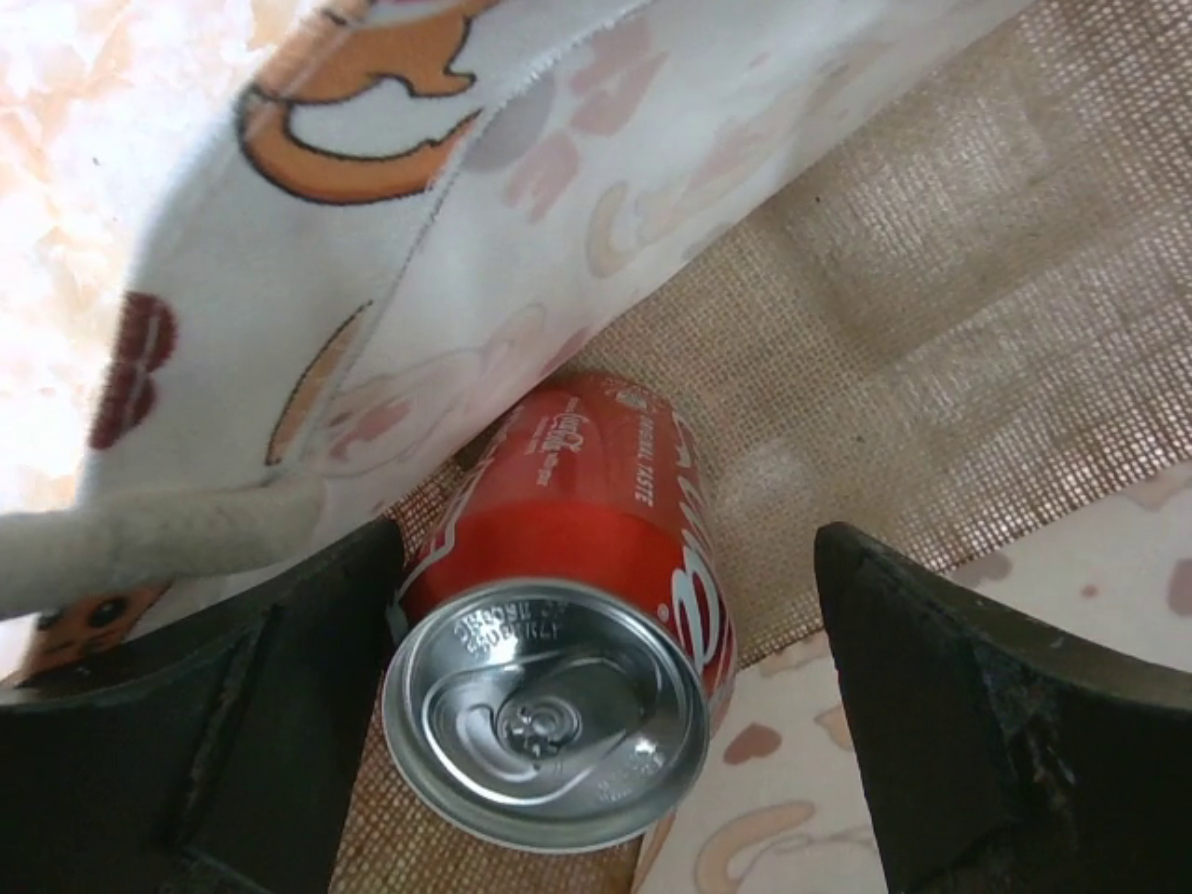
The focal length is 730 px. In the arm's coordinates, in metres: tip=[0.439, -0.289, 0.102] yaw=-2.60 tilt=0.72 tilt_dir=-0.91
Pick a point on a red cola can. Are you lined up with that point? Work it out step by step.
Red cola can: pixel (561, 675)
Going straight down, the gripper lands at: (609, 541)
Error right in the picture ≈ -0.003 m
Error up in the picture ≈ -0.010 m
Picture right, in the arm's axes = (cos(yaw), sin(yaw)) = (cos(-2.60), sin(-2.60)) = (-0.857, -0.516)
Picture up, in the arm's axes = (-sin(yaw), cos(yaw)) = (0.516, -0.857)
Move = error right · picture right + error up · picture up = -0.003 · (-0.857, -0.516) + (-0.010) · (0.516, -0.857) = (-0.003, 0.010) m
New position = tip + move = (0.439, -0.289) + (-0.003, 0.010) = (0.436, -0.279) m
Length of the move = √((-0.003)² + 0.010²) = 0.010 m
Lined up (within 0.02 m)? 0.010 < 0.02, so yes
